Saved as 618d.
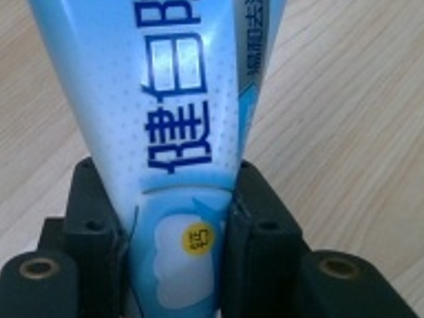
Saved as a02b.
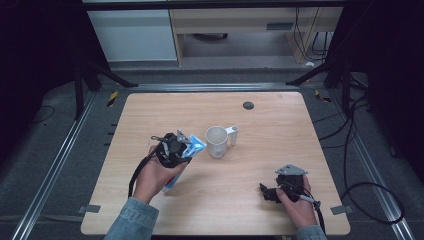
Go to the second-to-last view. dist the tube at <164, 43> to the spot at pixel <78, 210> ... 3.2 cm
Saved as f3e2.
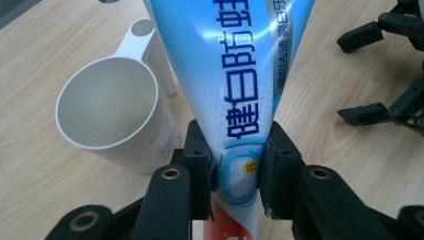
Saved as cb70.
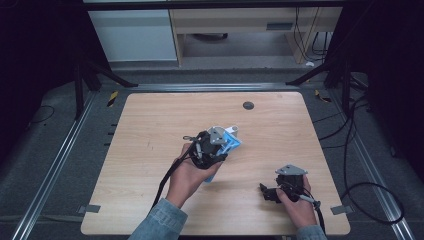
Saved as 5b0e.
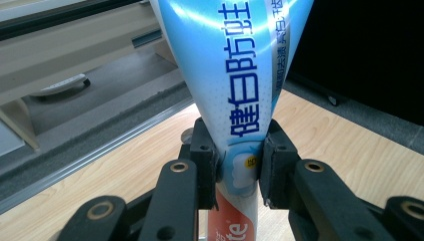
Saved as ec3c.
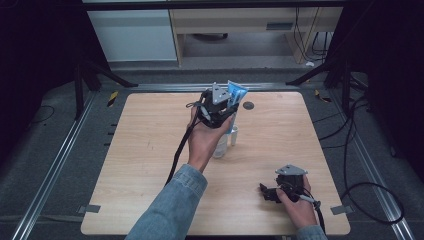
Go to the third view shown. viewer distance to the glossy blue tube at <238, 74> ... 7.6 cm
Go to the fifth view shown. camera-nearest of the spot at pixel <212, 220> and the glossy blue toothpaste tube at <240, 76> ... the glossy blue toothpaste tube at <240, 76>
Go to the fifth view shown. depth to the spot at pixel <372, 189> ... 32.3 cm
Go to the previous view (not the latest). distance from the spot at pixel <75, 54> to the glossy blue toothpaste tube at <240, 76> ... 147.3 cm
